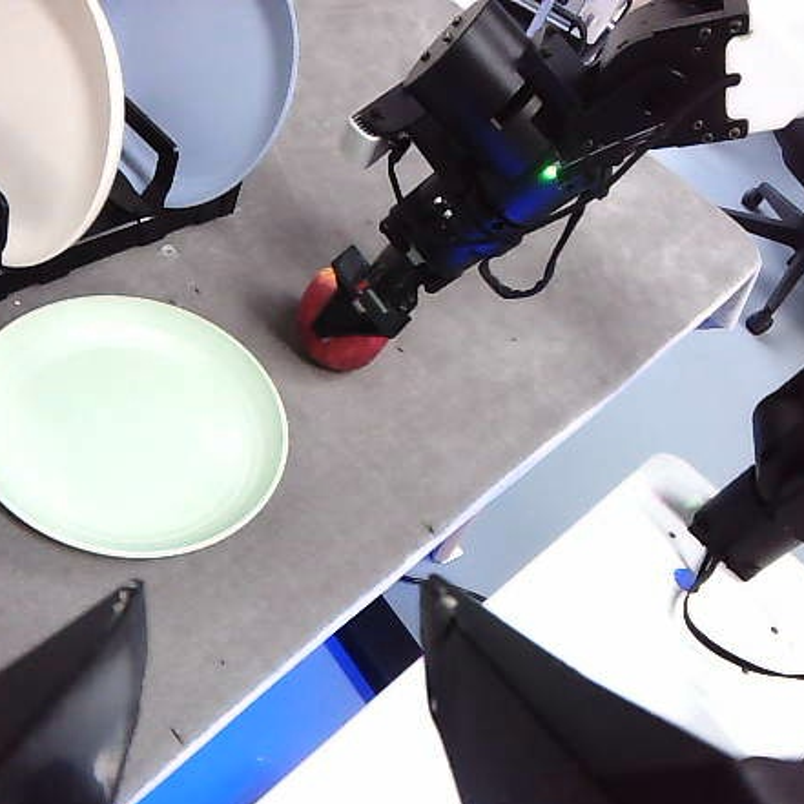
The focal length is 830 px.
the cream-white plate seen at (123, 423) lateral displacement (cm; positive means right):
-10
range to the cream-white plate seen at (123, 423) (cm):
53
